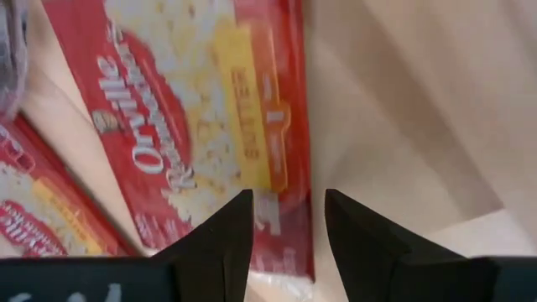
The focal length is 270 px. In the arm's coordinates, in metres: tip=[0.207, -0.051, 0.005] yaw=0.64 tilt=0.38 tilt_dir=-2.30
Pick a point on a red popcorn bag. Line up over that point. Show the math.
Red popcorn bag: at (54, 226)
Going straight down, the gripper lands at: (292, 198)
Error right in the image ≈ -0.170 m
Error up in the image ≈ -0.064 m
Image right, in the arm's axes = (cos(yaw), sin(yaw)) = (cos(0.64), sin(0.64)) = (0.802, 0.597)
Image up, in the arm's axes = (-sin(yaw), cos(yaw)) = (-0.597, 0.802)
Move = error right · image right + error up · image up = -0.170 · (0.802, 0.597) + (-0.064) · (-0.597, 0.802) = (-0.098, -0.153) m
Target = tip + move = (0.207, -0.051) + (-0.098, -0.153) = (0.109, -0.204) m
Length of the move = √((-0.098)² + (-0.153)²) = 0.182 m
Already lined up (within 0.02 m)? 0.182 ≥ 0.02, so no
